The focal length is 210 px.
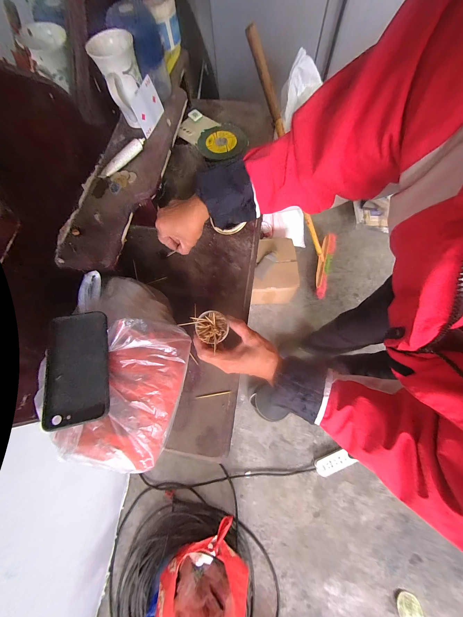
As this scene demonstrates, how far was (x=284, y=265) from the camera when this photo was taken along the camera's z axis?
97.5 cm

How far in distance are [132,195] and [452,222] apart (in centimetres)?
42.6

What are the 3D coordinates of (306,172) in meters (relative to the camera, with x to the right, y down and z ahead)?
(0.100, -0.181, 0.282)

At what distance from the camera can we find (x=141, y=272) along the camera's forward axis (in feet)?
1.489

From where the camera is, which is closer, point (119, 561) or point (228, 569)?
point (228, 569)

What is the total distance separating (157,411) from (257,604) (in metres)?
1.110

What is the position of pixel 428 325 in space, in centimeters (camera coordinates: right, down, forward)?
(15.1, 1.3, 16.3)

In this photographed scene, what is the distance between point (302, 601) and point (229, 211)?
1.353 meters

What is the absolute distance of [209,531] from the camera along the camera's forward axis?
839 mm

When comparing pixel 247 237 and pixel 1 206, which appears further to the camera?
pixel 247 237

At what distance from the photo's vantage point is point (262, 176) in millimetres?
314

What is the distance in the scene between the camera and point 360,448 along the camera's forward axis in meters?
0.268

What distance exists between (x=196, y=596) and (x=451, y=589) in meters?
0.954

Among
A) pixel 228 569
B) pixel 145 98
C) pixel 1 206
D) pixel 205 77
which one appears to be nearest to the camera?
pixel 1 206

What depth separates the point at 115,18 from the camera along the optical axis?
353 mm

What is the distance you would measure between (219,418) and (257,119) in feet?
2.462

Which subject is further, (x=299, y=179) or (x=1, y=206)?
(x=299, y=179)

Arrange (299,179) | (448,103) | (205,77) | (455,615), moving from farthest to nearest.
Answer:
1. (205,77)
2. (455,615)
3. (299,179)
4. (448,103)

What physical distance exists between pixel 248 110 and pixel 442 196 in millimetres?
645

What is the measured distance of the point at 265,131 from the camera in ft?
1.884

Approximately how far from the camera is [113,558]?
86.8 centimetres

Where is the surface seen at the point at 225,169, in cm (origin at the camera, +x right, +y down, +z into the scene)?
(-1.0, -21.7, 33.1)

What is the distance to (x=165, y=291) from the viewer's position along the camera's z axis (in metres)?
0.434
